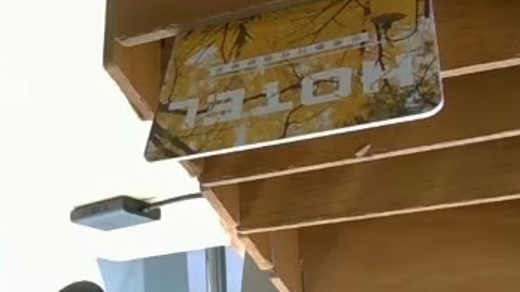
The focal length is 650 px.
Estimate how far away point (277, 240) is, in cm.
23.5
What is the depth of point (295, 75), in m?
0.125
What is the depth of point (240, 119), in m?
0.123
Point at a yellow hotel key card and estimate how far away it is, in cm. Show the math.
Position in the image: (298, 70)
Endpoints: (161, 90), (435, 42)
Apparent size = √((435 - 161)² + (90 - 42)²) = 278 px
Actual size ≈ 5.6 cm
Depth = focal length · actual size / apparent size = 650 · 5.6 / 278 = 13.1 cm
